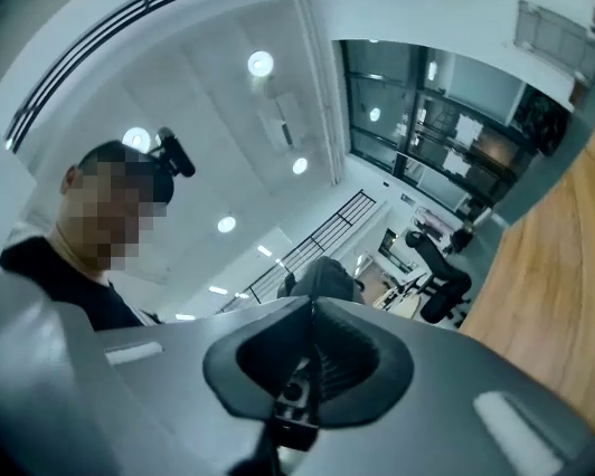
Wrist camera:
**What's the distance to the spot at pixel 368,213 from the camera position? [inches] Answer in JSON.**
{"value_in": 191.6}

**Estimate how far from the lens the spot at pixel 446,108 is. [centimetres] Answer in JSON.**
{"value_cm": 177.5}

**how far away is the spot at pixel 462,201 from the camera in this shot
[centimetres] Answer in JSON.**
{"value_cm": 283.3}

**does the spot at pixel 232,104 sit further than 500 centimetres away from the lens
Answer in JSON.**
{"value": false}

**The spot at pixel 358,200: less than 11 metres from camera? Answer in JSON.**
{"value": true}

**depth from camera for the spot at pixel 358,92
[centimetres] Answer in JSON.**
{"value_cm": 304.9}

